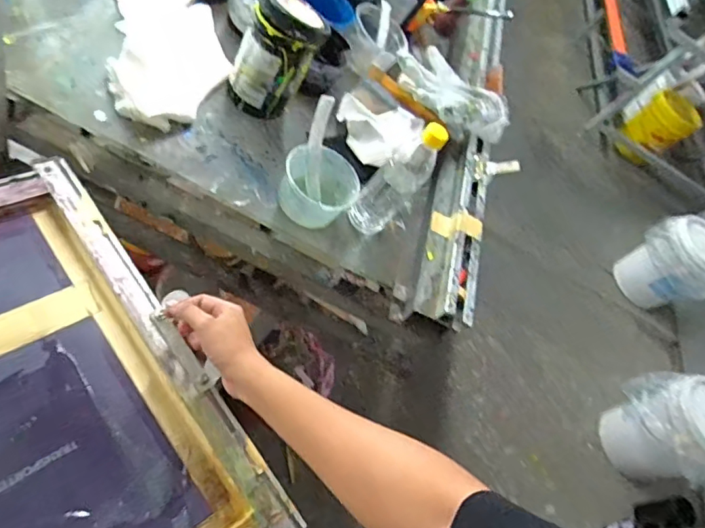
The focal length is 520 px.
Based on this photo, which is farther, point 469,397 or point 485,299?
point 485,299

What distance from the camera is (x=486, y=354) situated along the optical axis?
2.08m

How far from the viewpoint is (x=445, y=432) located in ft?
6.06

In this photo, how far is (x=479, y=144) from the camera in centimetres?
110.4

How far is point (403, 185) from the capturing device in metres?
0.81

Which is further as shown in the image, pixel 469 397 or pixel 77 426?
pixel 469 397

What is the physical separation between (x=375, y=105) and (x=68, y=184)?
0.56 meters

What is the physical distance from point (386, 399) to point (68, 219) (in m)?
1.23

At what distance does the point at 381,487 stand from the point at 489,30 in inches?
54.75

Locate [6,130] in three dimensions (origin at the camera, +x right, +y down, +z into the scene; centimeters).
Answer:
(-48.3, -18.6, 70.4)

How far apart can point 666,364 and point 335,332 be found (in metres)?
2.12

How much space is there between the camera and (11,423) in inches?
21.04

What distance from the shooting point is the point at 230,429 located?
0.60 metres

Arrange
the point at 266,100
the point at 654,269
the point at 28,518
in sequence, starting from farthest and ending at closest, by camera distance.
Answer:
the point at 654,269 > the point at 266,100 > the point at 28,518

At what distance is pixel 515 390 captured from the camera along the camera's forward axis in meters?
2.04

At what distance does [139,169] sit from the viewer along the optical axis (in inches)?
29.96

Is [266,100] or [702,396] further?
[702,396]

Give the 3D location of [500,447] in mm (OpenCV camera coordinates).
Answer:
(525, 652, 1896)

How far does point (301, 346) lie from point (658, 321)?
184.5 centimetres

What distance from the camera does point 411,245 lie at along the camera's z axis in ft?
3.03

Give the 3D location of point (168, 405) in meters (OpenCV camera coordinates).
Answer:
(-0.219, 0.168, 0.614)

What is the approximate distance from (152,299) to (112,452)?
0.609 feet

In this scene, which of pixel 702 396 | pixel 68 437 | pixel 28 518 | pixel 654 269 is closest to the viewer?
pixel 28 518
